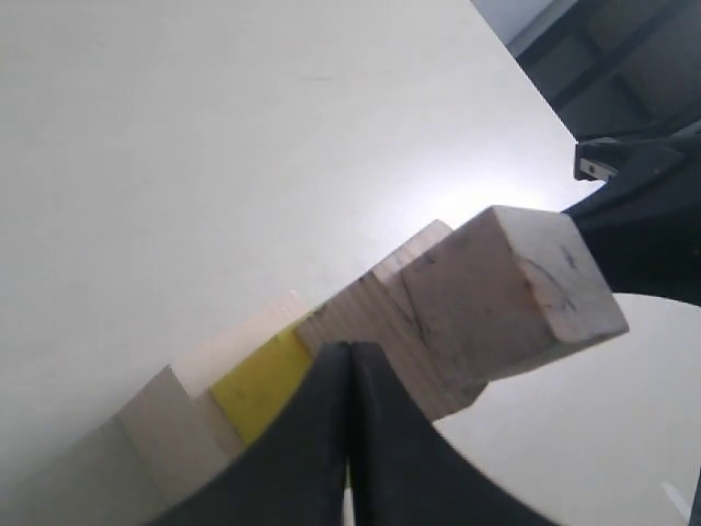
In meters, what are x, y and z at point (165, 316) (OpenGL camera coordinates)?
(-0.107, -0.045, -0.318)

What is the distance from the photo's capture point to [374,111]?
0.56 meters

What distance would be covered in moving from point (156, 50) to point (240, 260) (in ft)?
0.60

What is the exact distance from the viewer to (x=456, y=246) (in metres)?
0.15

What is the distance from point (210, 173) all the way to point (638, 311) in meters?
0.56

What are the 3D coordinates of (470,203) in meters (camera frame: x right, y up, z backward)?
(0.131, 0.038, -0.577)

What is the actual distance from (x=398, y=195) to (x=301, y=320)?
0.33 metres

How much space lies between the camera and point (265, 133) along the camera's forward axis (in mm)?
445

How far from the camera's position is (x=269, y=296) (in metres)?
0.37

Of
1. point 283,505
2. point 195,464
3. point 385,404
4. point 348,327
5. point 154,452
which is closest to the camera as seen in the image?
point 283,505

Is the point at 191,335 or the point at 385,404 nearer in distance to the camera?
the point at 385,404

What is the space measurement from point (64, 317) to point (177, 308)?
0.200ft

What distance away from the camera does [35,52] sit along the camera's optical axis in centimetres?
35.7

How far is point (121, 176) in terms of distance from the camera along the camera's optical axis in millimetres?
347

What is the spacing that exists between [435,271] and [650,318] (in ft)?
2.13

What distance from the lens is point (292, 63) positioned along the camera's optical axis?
51.6cm

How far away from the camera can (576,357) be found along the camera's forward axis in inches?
21.55

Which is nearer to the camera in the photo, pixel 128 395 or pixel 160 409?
pixel 160 409

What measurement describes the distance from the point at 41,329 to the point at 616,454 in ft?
1.61

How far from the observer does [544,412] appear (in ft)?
1.56

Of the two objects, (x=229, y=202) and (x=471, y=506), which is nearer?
(x=471, y=506)

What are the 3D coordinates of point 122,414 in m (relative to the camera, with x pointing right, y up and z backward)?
(-0.111, -0.087, -0.268)

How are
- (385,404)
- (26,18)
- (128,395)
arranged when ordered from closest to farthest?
(385,404), (128,395), (26,18)
